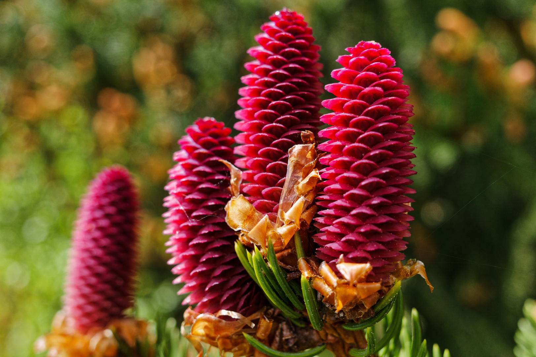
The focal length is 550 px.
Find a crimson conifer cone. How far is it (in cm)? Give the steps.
Pixel: (365, 162)
Opposite edges: (369, 41), (369, 279)
Size in the image = 279 - 41 = 238 px
Actual size: about 3.9 cm
Distance = focal length * actual size / size in the image = 550 * 3.9 / 238 = 9.0 cm
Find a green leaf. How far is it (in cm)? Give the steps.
Pixel: (282, 277)
Opposite edges: (268, 240), (298, 309)
Size in the image = sqrt((298 - 268)^2 + (309 - 240)^2) = 75 px
Actual size: about 1.3 cm
Distance = focal length * actual size / size in the image = 550 * 1.3 / 75 = 9.5 cm
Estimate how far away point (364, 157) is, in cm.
8.9
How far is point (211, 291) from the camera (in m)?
0.103
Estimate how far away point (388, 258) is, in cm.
9.0
